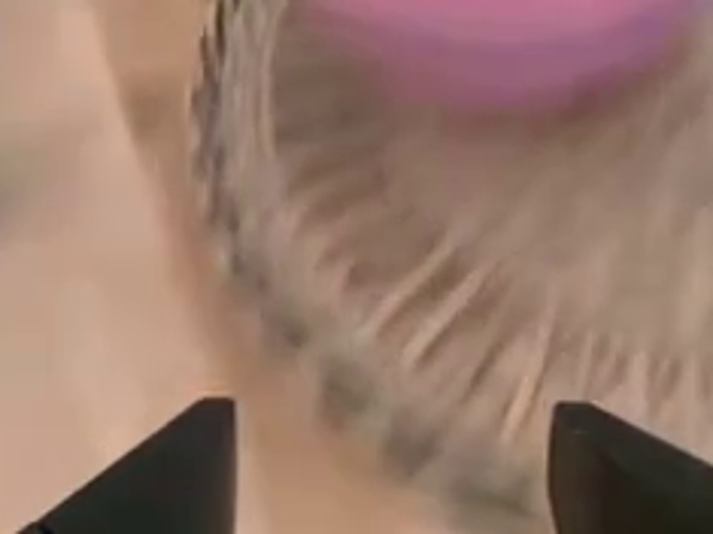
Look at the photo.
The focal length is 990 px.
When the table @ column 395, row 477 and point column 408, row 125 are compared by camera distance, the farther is point column 408, row 125.
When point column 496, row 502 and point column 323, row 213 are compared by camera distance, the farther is point column 323, row 213.
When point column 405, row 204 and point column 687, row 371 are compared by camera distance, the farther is point column 405, row 204.
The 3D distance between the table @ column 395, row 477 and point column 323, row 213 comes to 93 mm.
